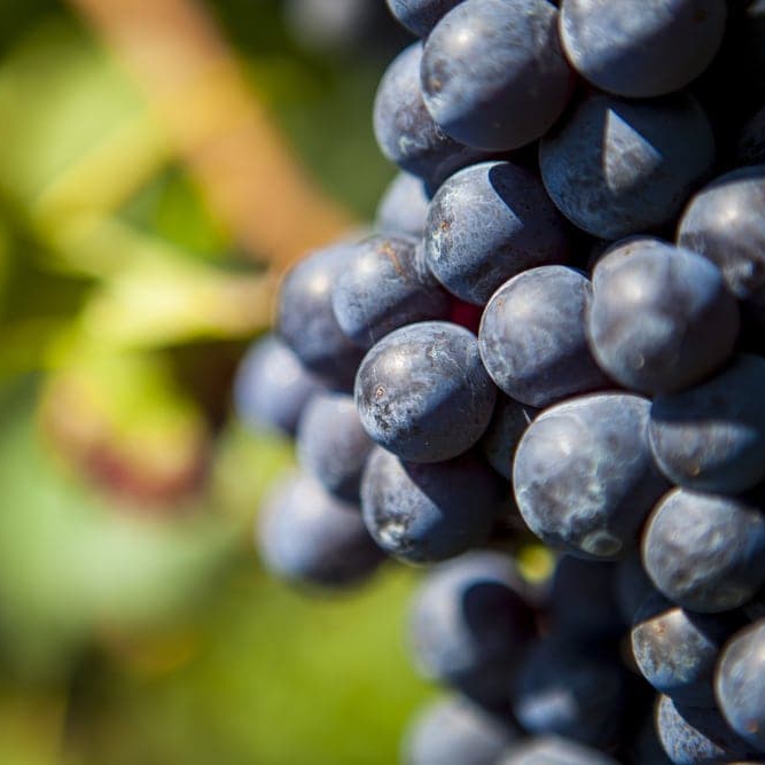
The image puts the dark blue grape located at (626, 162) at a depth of 15 centimeters.
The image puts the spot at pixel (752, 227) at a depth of 15 centimeters.
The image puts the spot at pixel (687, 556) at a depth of 15 centimeters.
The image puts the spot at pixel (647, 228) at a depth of 16 centimeters.
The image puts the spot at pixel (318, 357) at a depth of 18 centimeters.
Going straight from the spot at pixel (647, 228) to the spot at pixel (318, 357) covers 4 centimeters.
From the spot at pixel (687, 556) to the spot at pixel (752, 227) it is 3 centimeters.
